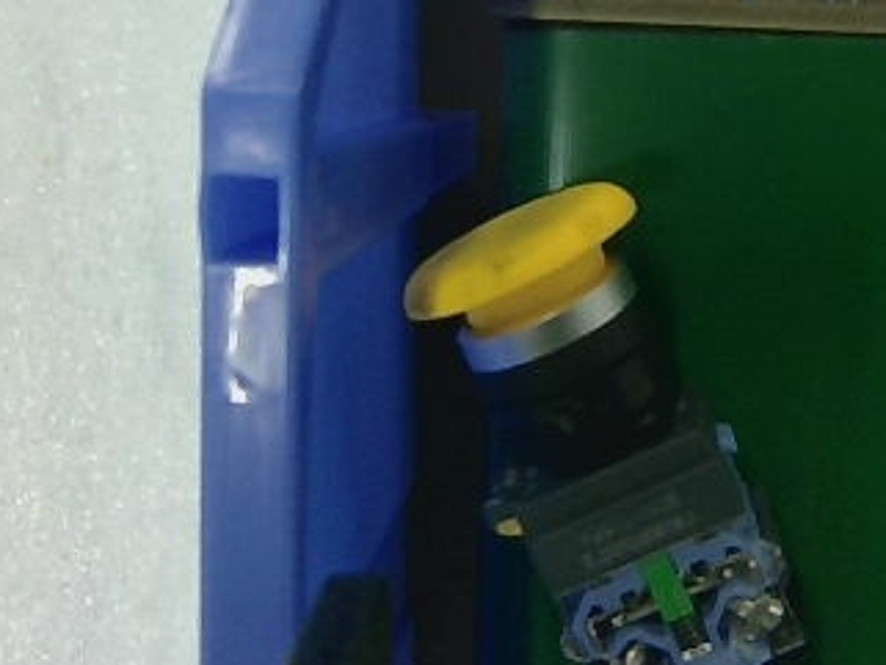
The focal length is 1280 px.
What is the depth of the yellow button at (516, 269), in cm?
20.9
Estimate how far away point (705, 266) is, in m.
0.22
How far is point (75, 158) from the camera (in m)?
0.26
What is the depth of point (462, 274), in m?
0.21
